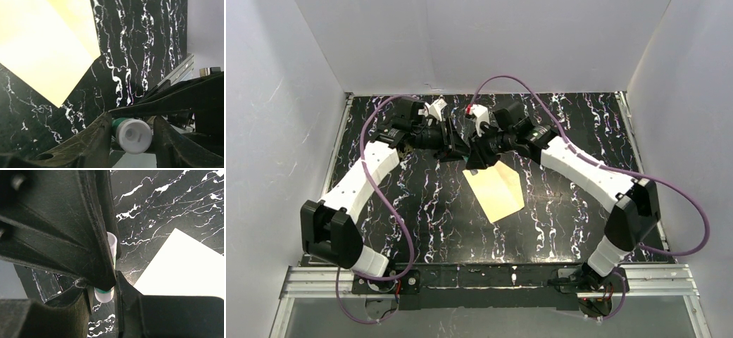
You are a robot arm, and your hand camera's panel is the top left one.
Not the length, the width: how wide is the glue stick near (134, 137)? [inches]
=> 0.8 in
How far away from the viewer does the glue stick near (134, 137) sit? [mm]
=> 121 mm
